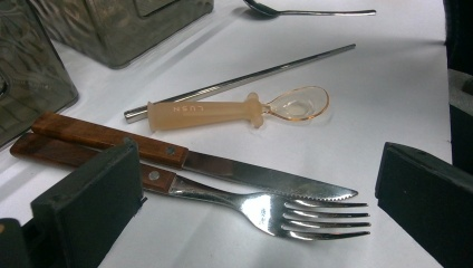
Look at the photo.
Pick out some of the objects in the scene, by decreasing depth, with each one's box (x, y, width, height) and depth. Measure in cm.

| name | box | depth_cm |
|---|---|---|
| metal straw | [124, 44, 232, 79] | 17.1 |
| knife with wooden handle | [31, 113, 326, 88] | 14.8 |
| clear plastic container | [0, 0, 78, 147] | 14.6 |
| fork with wooden handle | [10, 133, 360, 107] | 13.3 |

